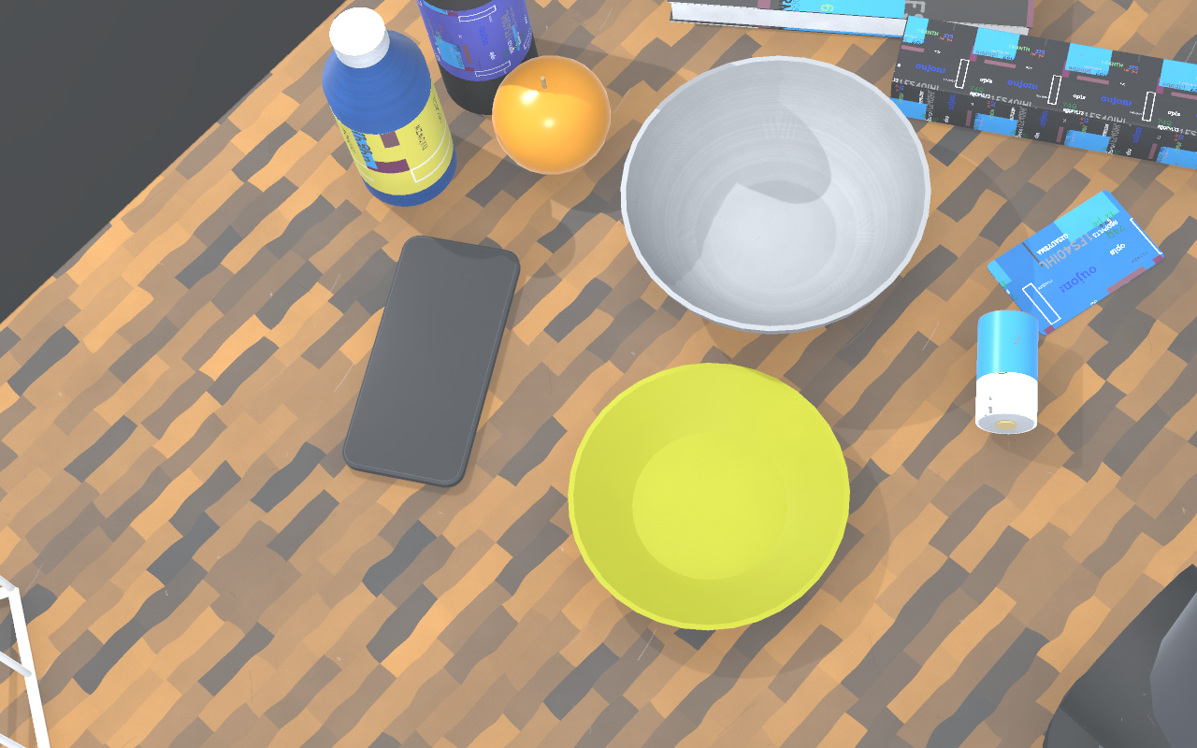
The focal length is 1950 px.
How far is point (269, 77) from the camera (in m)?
1.213
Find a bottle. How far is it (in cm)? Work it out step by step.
Location: (387, 110)
Opposite edges: (338, 126), (433, 86)
Span in the image = √((433 − 338)² + (126 − 86)²) = 103 px
True span ≈ 5.8 cm
Distance from the camera = focal length × true span ÷ span in the image = 1950 × 5.8 ÷ 103 = 109.8 cm
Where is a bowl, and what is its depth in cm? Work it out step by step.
Location: (775, 194)
Opposite edges: (672, 296), (879, 89)
Span in the image = √((879 − 672)² + (296 − 89)²) = 293 px
True span ≈ 16.6 cm
Distance from the camera = focal length × true span ÷ span in the image = 1950 × 16.6 ÷ 293 = 110.5 cm
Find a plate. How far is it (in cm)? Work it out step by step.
Location: (709, 496)
Opposite edges: (568, 496), (849, 496)
Span in the image = 849 − 568 = 281 px
True span ≈ 15.2 cm
Distance from the camera = focal length × true span ÷ span in the image = 1950 × 15.2 ÷ 281 = 105.5 cm
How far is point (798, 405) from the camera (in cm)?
107.2
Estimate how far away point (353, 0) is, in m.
1.229
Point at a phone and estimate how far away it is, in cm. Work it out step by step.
Location: (432, 361)
Opposite edges: (399, 478), (463, 242)
Span in the image = √((463 − 399)² + (478 − 242)²) = 245 px
True span ≈ 14.8 cm
Distance from the camera = focal length × true span ÷ span in the image = 1950 × 14.8 ÷ 245 = 117.8 cm
